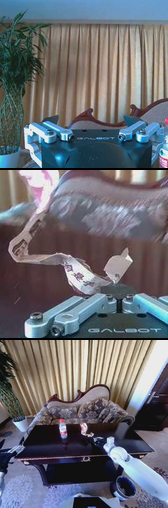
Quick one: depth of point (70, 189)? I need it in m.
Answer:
1.67 meters
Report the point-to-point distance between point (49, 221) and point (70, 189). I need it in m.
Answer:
0.28 meters
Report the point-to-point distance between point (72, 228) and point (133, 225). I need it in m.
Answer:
0.34 meters
